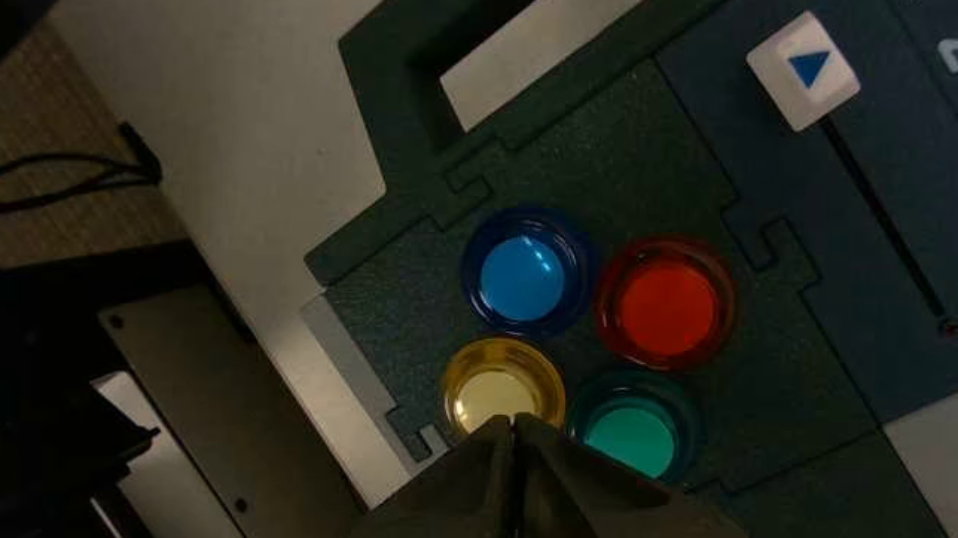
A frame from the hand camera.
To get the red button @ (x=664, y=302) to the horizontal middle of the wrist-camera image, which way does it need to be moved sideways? left
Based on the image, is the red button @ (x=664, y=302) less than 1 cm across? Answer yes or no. no
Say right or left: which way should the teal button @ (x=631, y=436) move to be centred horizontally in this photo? left
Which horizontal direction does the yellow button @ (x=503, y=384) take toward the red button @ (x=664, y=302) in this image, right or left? right
